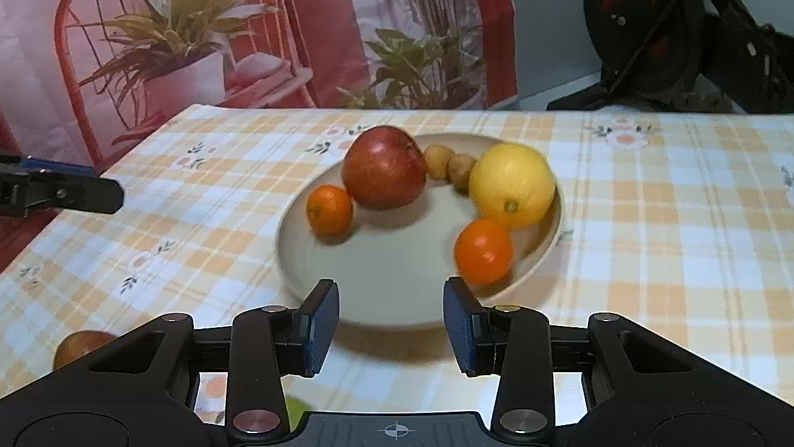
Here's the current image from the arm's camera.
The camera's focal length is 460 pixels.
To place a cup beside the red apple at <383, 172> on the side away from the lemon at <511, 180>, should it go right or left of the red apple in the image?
left
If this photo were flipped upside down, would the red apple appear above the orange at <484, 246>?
no
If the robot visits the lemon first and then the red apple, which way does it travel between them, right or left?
left
